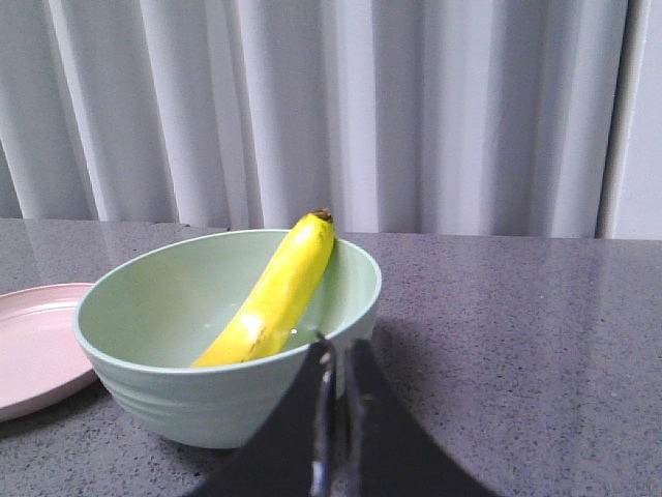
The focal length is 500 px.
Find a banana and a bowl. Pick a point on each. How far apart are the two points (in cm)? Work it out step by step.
Banana: pixel (261, 326), depth ≈ 34.7 cm
Bowl: pixel (150, 316), depth ≈ 38.1 cm
Offset in the image plane ≈ 8.7 cm
Depth offset = 38.1 - 34.7 = 3.4 cm
Distance = sqrt(offset in the image plane^2 + depth offset^2) = sqrt(8.7^2 + 3.4^2) = 9.3 cm
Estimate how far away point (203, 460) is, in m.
0.32
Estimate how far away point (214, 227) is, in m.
0.78
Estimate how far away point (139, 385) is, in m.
0.26
